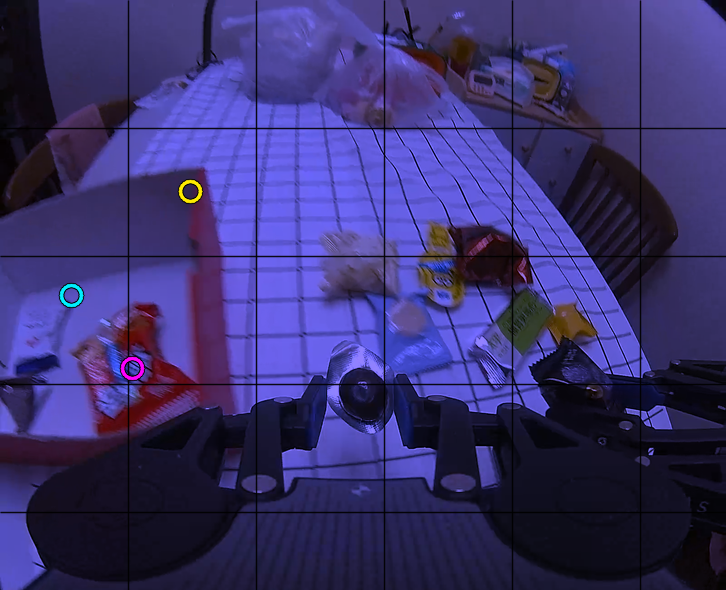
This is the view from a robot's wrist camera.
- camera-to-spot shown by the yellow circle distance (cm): 25.8
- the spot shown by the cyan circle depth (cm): 27.0
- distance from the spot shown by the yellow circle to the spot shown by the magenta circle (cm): 15.5
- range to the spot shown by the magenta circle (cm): 21.1
